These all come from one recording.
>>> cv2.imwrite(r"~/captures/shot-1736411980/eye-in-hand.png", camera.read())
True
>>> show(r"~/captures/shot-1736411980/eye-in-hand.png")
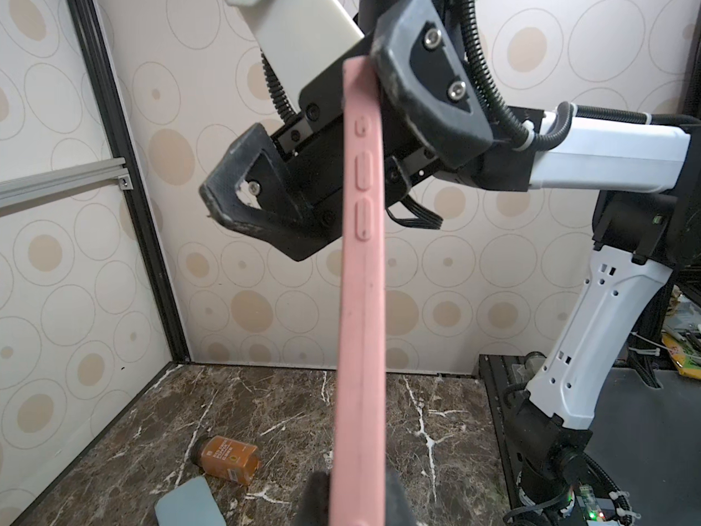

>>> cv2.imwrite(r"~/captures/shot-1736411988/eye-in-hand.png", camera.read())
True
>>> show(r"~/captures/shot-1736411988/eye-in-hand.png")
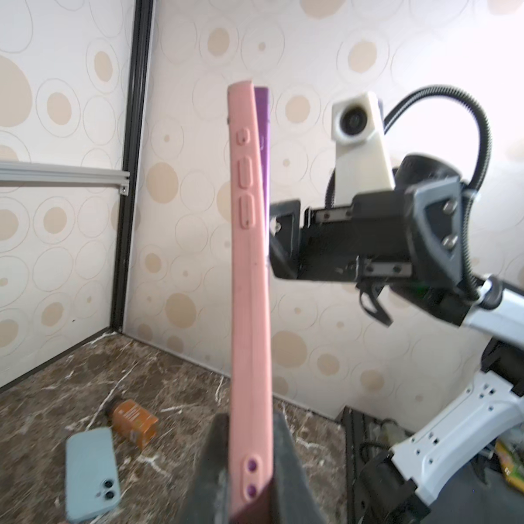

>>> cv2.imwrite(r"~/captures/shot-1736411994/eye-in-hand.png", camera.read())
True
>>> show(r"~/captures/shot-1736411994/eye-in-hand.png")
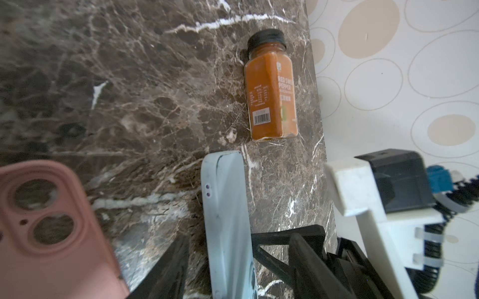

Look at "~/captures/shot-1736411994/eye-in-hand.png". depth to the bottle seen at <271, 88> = 169 mm
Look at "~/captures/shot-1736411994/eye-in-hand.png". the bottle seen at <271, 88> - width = 54 mm
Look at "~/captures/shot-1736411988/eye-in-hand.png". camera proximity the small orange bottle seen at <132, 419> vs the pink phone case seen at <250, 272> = The pink phone case
